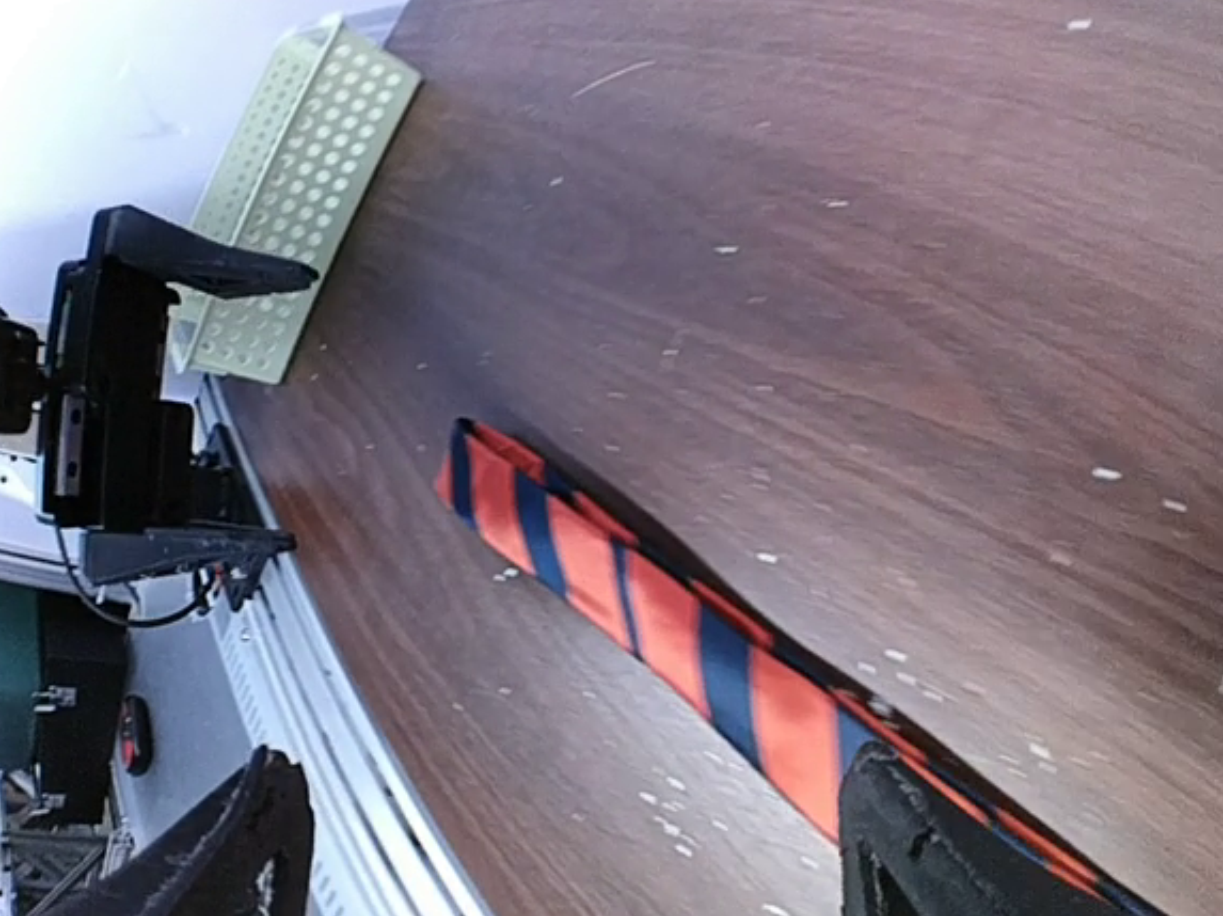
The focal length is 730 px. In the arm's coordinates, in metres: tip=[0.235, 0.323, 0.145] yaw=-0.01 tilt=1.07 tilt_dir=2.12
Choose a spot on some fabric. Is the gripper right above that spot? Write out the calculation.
Fabric: at (797, 716)
Where the gripper would land: (893, 731)
Error right in the image ≈ -0.025 m
Error up in the image ≈ 0.008 m
Image right, in the arm's axes = (cos(yaw), sin(yaw)) = (cos(-0.01), sin(-0.01)) = (1.000, -0.010)
Image up, in the arm's axes = (-sin(yaw), cos(yaw)) = (0.010, 1.000)
Move = error right × image right + error up × image up = -0.025 × (1.000, -0.010) + 0.008 × (0.010, 1.000) = (-0.025, 0.008) m
New position = tip + move = (0.235, 0.323) + (-0.025, 0.008) = (0.210, 0.331) m
Length of the move = √((-0.025)² + 0.008²) = 0.026 m
Lined up (within 0.02 m)? 0.026 ≥ 0.02, so no
